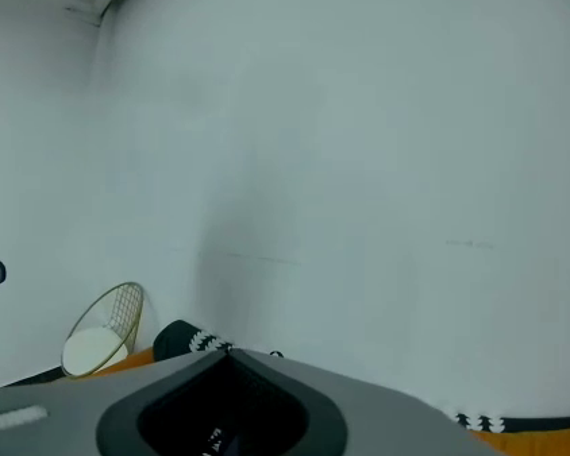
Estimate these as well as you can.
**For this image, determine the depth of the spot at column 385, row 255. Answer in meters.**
Close to 0.352 m.

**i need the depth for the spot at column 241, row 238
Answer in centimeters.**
49.3 cm or so.

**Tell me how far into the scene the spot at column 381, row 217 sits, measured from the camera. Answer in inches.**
Depth: 13.9 in.

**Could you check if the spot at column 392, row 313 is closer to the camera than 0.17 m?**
No

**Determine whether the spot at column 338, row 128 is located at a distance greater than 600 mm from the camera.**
No

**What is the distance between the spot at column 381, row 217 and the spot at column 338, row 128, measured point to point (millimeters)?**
My estimate is 178 mm.

